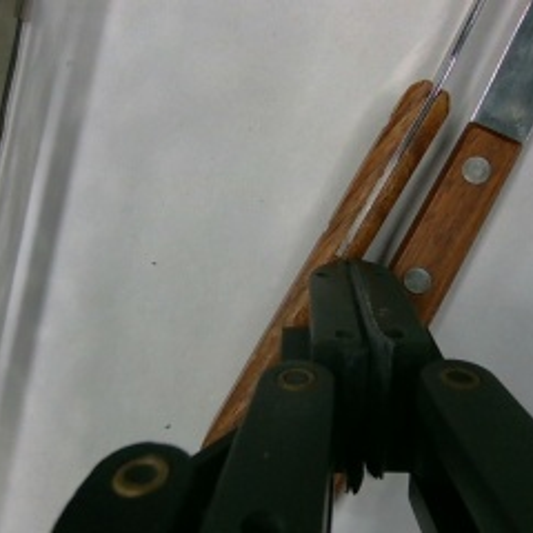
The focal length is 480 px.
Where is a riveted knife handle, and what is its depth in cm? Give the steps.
Position in the image: (440, 236)
Opposite edges: (422, 206), (475, 234)
Apparent size = sqrt((475 - 422)^2 + (234 - 206)^2) = 60 px
Actual size: about 1.3 cm
Distance from the camera = focal length * actual size / apparent size = 480 * 1.3 / 60 = 10.4 cm
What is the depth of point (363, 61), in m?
0.118
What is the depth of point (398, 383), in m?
0.072
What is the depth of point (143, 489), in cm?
5.3
